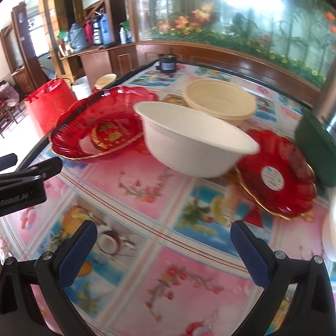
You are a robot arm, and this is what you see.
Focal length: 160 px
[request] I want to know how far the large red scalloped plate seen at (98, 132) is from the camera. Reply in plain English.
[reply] Seen from the camera, the large red scalloped plate seen at (98, 132) lies at a depth of 0.271 m.
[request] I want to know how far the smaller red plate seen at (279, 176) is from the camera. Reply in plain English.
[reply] Seen from the camera, the smaller red plate seen at (279, 176) lies at a depth of 0.207 m.
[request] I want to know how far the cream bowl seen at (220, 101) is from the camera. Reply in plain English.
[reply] Seen from the camera, the cream bowl seen at (220, 101) lies at a depth of 0.301 m.
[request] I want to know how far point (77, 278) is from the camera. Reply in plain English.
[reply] Seen from the camera, point (77, 278) lies at a depth of 0.130 m.
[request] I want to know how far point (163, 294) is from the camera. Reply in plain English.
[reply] Seen from the camera, point (163, 294) lies at a depth of 0.127 m.
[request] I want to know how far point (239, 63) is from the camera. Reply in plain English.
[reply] Seen from the camera, point (239, 63) lies at a depth of 0.841 m.
